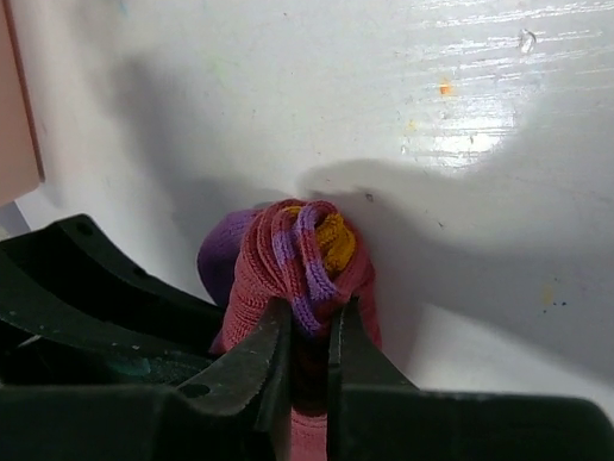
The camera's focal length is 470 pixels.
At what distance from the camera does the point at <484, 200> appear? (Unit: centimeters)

11.5 cm.

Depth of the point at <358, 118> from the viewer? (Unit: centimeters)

13.2 cm.

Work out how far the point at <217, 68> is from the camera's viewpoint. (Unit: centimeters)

16.7 cm.

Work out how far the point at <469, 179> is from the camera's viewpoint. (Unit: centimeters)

11.6 cm.

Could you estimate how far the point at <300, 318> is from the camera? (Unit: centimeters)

11.7 cm.

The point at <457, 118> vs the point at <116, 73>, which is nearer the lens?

The point at <457, 118>.

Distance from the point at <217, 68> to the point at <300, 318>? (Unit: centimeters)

9.7 cm.

